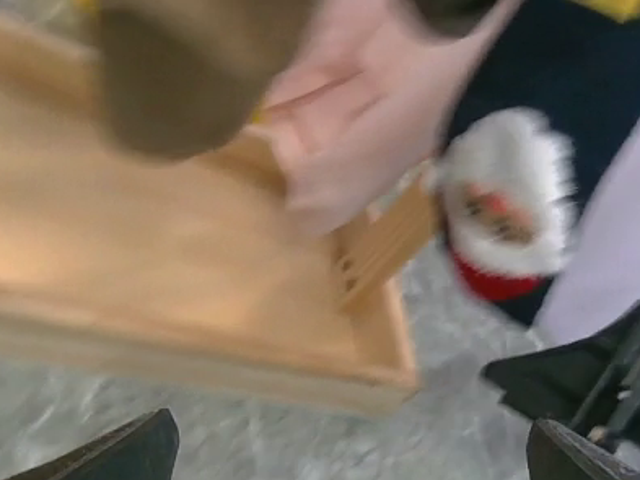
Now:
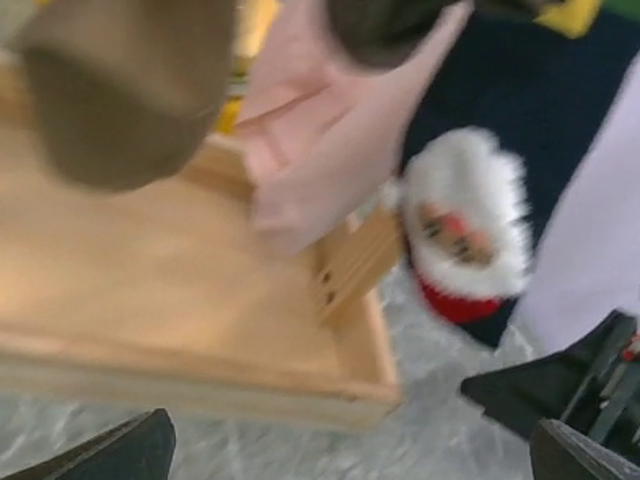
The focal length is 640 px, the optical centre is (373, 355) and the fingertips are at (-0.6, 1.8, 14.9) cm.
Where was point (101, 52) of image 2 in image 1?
[185, 9]
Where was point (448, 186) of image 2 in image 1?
[492, 165]
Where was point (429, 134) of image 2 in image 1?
[474, 114]
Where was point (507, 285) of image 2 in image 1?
[546, 264]
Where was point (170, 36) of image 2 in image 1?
[251, 3]
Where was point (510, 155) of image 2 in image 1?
[558, 135]
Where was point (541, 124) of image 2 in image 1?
[592, 105]
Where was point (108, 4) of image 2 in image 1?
out of view
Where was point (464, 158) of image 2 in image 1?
[510, 138]
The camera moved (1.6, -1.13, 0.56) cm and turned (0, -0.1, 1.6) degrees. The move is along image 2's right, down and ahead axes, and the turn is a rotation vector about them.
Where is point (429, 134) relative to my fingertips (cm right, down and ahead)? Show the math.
Match in image 1: (474, 114)
Lens distortion: small
With the camera's turn undone = (474, 114) rotated by (0, 0.1, -1.6) degrees = (468, 111)
Disparity in x = 468 - 429 = 39 px
Pixels from centre = 468 - 373 = 95 px
Depth = (focal length * move right - pixels from centre * move ahead) / disparity = (640 * 1.6 - 95 * 0.56) / 39 = (1024 - 53.2) / 39 = 970.8 / 39 = 24.9 cm
Right of the camera = (x - centre x) * depth / focal length = (429 - 373) * 24.9 / 640 = 2.2 cm
Down from the camera = (y - centre y) * depth / focal length = (134 - 355) * 24.9 / 640 = -8.6 cm
From the fingertips = (right, down, depth) - fingertips = (2.2, -8.6, 24.9) - (-0.6, 1.8, 14.9) = (2.8, -10.4, 10.0) cm
Is that point where the fingertips would close? no
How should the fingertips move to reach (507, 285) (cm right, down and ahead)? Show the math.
Match in image 1: (546, 264)
Lens distortion: small
With the camera's turn undone = (546, 264) rotated by (0, 0.1, -1.6) degrees = (545, 259)
Disparity in x = 545 - 507 = 38 px
Pixels from centre = 545 - 373 = 172 px
Depth = (focal length * move right - pixels from centre * move ahead) / disparity = (640 * 1.6 - 172 * 0.56) / 38 = (1024 - 96.32) / 38 = 927.68 / 38 = 24.4 cm
Right of the camera = (x - centre x) * depth / focal length = (507 - 373) * 24.4 / 640 = 5.1 cm
Down from the camera = (y - centre y) * depth / focal length = (285 - 355) * 24.4 / 640 = -2.7 cm
From the fingertips = (right, down, depth) - fingertips = (5.1, -2.7, 24.4) - (-0.6, 1.8, 14.9) = (5.7, -4.5, 9.5) cm
Is that point where the fingertips would close? no
